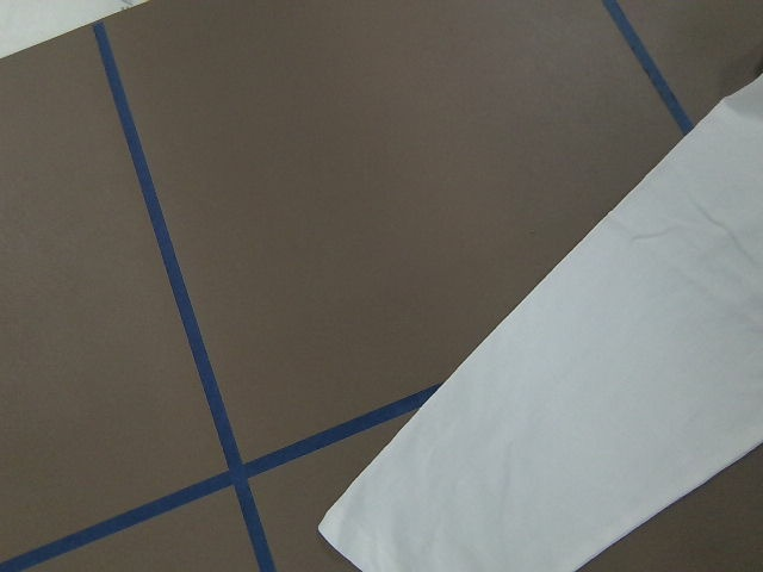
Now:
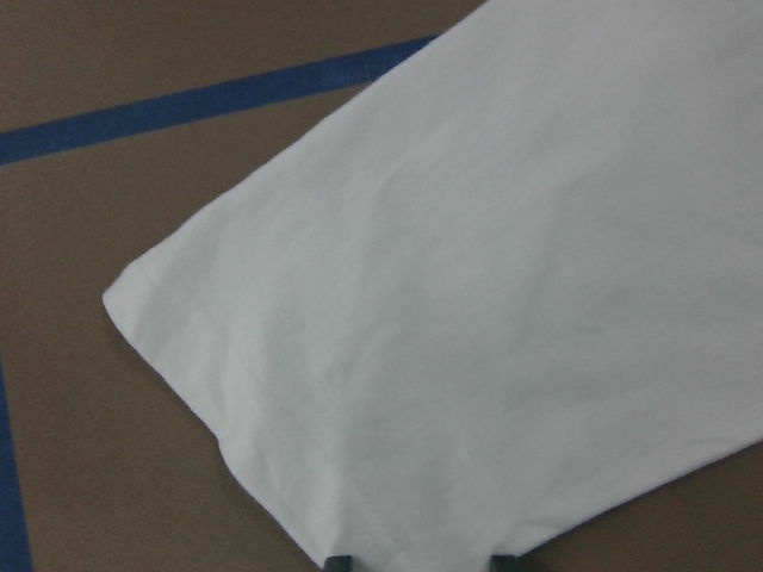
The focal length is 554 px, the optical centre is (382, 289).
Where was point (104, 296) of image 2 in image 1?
[319, 528]
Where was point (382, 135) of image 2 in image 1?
[426, 432]
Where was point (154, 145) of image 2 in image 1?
[327, 453]
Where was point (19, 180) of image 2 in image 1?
[270, 480]
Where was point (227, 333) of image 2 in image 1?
[376, 535]
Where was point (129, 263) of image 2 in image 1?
[328, 510]
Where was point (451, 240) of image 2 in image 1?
[465, 475]
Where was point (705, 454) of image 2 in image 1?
[591, 553]
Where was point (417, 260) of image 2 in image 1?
[452, 487]
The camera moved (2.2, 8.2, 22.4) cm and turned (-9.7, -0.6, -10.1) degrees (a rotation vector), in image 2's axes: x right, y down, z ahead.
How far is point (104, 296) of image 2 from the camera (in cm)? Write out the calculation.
Same point in image 1: (319, 528)
Lens distortion: small
Without the rotation = (319, 528) rotated by (9.7, 0.6, 10.1) degrees = (297, 410)
Disparity in x = 297 − 104 = 193 px
Pixels from centre = 297 − 382 = -85 px
Depth = (focal length × move right − pixels from centre × move ahead) ÷ disparity = (554 × 2.2 − (-85) × 22.4) ÷ 193 = (1218.8 − (-1904)) ÷ 193 = 3122.8 ÷ 193 = 16.2 cm
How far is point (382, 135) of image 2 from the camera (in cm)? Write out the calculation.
Same point in image 1: (426, 432)
Lens distortion: small
Without the rotation = (426, 432) rotated by (9.7, 0.6, 10.1) degrees = (414, 342)
Disparity in y = 342 − 135 = 207 px
Pixels from centre = 342 − 289 = 53 px
Depth = (focal length × move down − pixels from centre × move ahead) ÷ disparity = (554 × 8.2 − 53 × 22.4) ÷ 207 = (4542.8 − 1187.2) ÷ 207 = 3355.6 ÷ 207 = 16.2 cm
